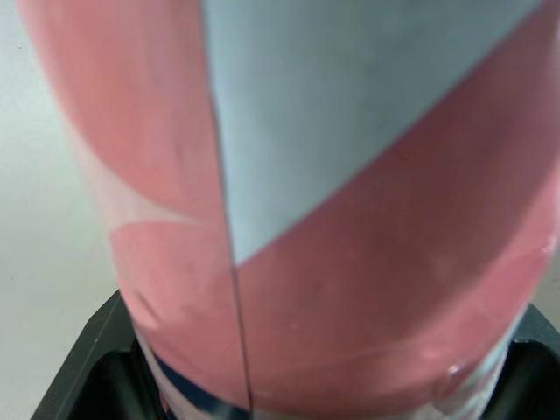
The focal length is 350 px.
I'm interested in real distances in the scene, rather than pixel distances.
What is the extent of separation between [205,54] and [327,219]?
56mm

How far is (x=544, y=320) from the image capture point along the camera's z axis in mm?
66

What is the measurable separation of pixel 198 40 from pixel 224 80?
0.013 metres

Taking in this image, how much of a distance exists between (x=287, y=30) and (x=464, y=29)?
0.050 metres

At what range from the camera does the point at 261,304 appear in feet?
0.251

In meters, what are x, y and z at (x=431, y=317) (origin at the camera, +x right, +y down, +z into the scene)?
(0.035, 0.025, 0.080)

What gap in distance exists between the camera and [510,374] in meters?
0.063

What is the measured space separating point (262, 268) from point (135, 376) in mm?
35

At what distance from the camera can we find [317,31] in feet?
0.302

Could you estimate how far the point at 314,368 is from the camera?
6.9cm

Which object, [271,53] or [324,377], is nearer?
[324,377]

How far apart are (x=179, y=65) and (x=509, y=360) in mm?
106

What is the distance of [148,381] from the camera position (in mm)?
66

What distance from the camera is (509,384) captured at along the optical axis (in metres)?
0.063

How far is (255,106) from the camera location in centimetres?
10.3

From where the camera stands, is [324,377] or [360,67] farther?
[360,67]

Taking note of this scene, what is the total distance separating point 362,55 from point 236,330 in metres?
0.079

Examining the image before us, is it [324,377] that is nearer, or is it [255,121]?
[324,377]

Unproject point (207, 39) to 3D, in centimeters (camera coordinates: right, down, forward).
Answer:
(-1.9, -4.5, 9.1)

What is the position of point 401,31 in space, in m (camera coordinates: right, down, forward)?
(0.032, -0.048, 0.092)

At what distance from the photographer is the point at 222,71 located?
97mm
